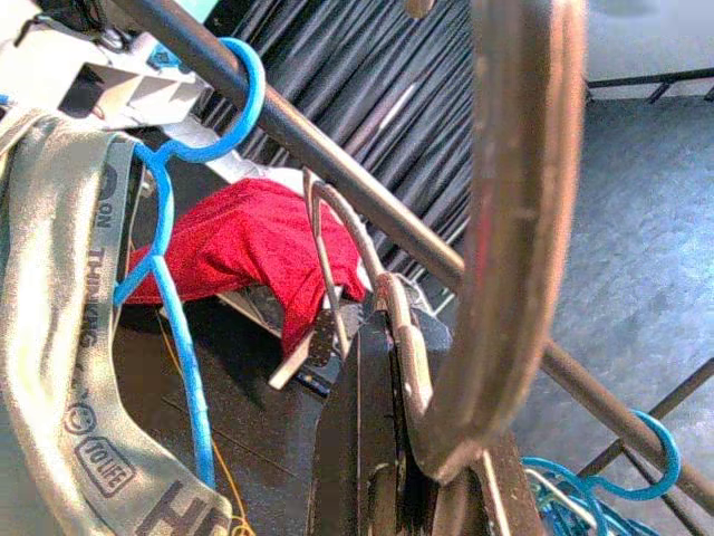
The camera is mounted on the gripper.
more distant of the point at (103,249) / the point at (398,375): point at (103,249)
estimated depth of the point at (48,310) (m): 0.177
farther from viewpoint the point at (533,133) vs the point at (385,354): point at (385,354)
Distance (the point at (398,375), the point at (141,166)) (m): 0.165
